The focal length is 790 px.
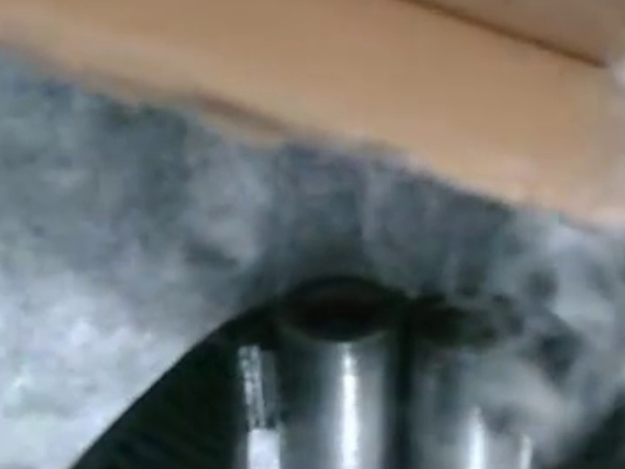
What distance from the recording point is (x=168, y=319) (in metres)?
0.121

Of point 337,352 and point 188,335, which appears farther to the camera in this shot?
point 188,335

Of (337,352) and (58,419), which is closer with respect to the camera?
(337,352)

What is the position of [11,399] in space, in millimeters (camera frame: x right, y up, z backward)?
(-46, -25, -131)

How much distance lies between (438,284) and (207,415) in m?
0.036

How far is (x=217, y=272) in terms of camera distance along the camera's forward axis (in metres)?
0.117

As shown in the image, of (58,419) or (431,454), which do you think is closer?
(431,454)

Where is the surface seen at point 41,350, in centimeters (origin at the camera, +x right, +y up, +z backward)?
(-4.0, -1.7, -12.6)

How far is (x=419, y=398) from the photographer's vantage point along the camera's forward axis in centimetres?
10.6

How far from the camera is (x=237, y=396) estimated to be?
106mm

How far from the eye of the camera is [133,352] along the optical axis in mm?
125

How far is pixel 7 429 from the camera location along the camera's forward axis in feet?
0.440

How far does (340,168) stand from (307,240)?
0.012m

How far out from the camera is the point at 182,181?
4.33 inches

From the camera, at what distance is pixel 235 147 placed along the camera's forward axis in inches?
4.19

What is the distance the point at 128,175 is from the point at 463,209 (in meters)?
0.046

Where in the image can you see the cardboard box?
[270,25]
